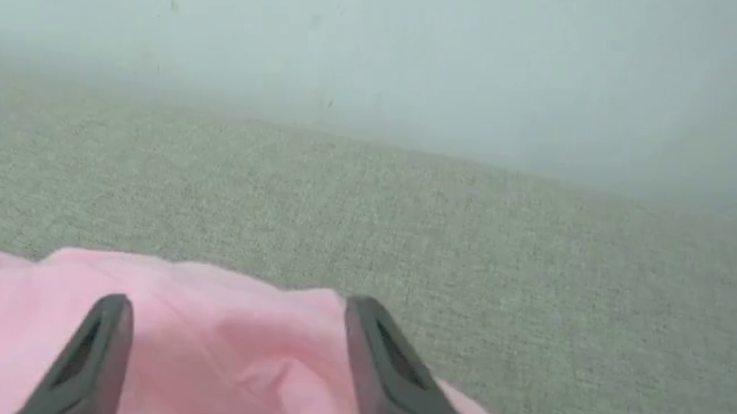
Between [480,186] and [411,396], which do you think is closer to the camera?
[411,396]

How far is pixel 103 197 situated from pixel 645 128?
0.320 m

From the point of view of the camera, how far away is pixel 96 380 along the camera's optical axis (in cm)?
7.5

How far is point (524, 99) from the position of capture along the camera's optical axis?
15.37 inches

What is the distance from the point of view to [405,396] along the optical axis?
0.086m

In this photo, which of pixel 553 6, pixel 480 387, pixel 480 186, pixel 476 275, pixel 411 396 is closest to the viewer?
pixel 411 396

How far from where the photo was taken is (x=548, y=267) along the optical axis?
0.723ft

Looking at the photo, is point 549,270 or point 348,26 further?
point 348,26

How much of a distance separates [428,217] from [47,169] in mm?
179

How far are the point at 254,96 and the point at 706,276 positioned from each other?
0.312 metres

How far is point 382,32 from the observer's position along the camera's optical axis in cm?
38.1

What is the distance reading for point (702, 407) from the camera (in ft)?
0.589

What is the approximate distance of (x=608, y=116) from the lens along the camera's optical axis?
38.7cm

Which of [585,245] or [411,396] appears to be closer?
[411,396]

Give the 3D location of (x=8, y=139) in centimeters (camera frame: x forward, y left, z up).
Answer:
(27.2, 18.8, 3.9)

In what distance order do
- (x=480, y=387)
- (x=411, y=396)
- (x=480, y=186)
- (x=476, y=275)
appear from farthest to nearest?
1. (x=480, y=186)
2. (x=476, y=275)
3. (x=480, y=387)
4. (x=411, y=396)

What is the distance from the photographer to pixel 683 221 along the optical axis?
9.84 inches

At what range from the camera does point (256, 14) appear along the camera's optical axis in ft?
1.281

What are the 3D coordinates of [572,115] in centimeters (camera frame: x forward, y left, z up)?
(39.2, -12.3, 5.5)

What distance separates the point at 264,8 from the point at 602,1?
0.197 meters

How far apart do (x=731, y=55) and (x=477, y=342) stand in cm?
25.4

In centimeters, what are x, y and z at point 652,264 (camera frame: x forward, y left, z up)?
(22.7, -10.1, -2.2)

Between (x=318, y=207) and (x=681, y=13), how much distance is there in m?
0.228
